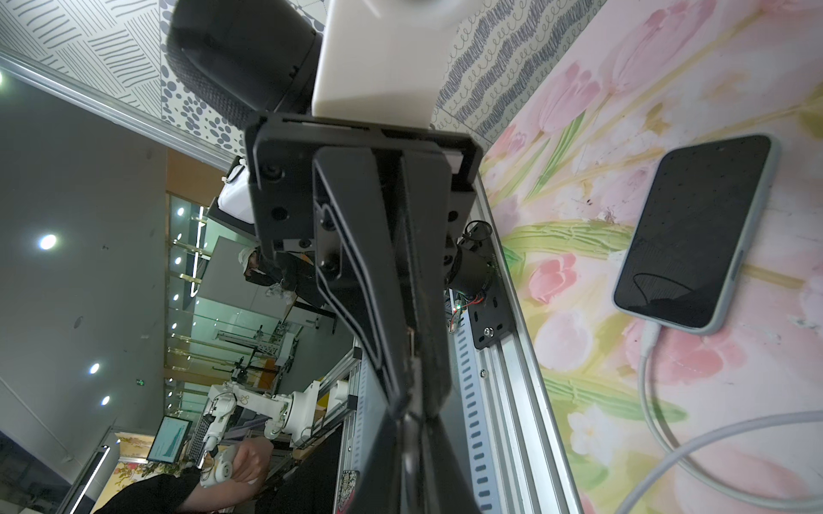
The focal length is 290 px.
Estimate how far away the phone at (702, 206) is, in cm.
22.2
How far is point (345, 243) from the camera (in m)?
0.093
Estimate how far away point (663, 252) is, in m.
0.246
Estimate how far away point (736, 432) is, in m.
0.186
